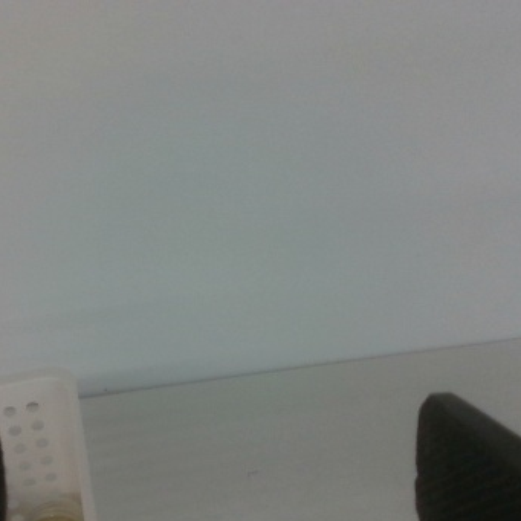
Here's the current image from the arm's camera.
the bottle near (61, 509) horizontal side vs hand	Left
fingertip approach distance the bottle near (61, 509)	12 inches
